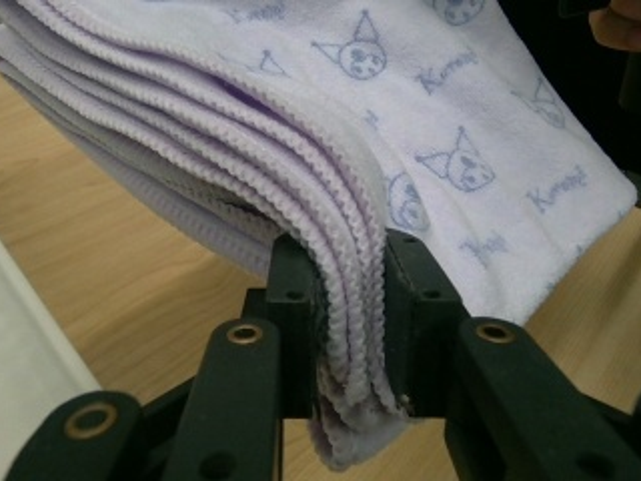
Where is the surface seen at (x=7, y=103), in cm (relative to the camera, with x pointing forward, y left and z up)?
(36.6, 27.5, 12.0)

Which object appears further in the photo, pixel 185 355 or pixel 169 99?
pixel 185 355

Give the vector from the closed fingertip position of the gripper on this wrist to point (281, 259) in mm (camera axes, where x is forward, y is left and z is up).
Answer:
(-25, 12, 4)

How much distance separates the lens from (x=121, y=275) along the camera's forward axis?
0.892 ft

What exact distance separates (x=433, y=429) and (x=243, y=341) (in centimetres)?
20.2

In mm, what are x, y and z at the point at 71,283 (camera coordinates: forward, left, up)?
(263, 156, -27)

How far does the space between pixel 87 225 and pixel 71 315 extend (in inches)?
2.81

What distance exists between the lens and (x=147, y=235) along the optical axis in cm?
29.4

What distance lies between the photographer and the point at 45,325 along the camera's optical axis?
0.521ft

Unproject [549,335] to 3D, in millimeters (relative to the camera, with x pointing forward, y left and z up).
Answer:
(284, -146, -61)

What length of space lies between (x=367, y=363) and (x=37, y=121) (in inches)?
15.11

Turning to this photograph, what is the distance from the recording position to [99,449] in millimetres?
50

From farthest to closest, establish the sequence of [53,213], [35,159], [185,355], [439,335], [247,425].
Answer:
[35,159]
[53,213]
[185,355]
[439,335]
[247,425]

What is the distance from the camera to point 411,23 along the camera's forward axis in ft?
0.56

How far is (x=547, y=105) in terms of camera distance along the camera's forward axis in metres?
0.18

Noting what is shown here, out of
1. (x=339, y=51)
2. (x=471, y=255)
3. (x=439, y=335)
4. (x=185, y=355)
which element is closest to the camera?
(x=439, y=335)

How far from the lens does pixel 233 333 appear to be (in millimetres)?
69

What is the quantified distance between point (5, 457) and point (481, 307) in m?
0.23

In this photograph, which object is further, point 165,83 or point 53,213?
point 53,213

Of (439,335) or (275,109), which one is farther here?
(275,109)

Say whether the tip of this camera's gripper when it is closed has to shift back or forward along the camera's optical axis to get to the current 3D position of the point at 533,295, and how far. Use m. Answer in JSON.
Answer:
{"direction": "forward", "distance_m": 0.023}

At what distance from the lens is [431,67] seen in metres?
0.17

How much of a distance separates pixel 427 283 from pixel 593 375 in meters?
0.25

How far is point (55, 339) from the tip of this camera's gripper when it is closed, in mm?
115

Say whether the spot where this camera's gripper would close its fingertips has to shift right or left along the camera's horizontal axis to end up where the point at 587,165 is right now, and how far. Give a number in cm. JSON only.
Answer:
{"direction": "right", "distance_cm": 10.0}

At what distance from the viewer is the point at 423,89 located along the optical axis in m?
0.17

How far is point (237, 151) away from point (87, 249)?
0.23 meters
